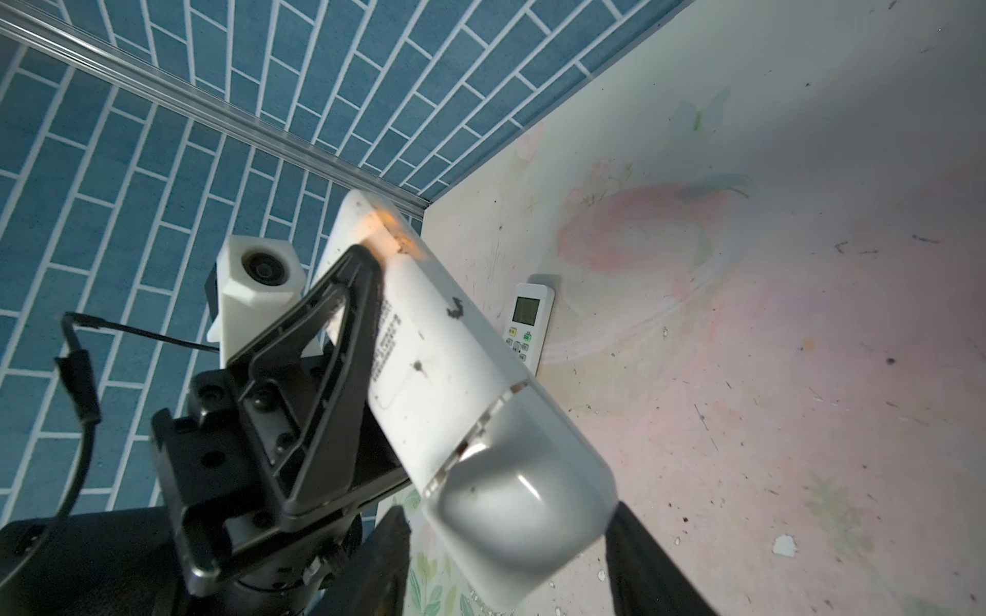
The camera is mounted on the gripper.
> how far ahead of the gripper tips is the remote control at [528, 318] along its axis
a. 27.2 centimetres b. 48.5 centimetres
a. 27.2 centimetres
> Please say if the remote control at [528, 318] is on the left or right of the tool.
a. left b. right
b. right
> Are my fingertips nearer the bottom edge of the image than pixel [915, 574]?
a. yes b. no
b. no
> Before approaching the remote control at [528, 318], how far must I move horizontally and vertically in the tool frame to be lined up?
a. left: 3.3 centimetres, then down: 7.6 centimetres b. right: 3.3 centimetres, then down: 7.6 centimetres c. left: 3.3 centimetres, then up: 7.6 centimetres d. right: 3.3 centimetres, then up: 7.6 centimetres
b. right: 3.3 centimetres, then down: 7.6 centimetres
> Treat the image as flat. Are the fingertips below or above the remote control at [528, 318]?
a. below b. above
a. below
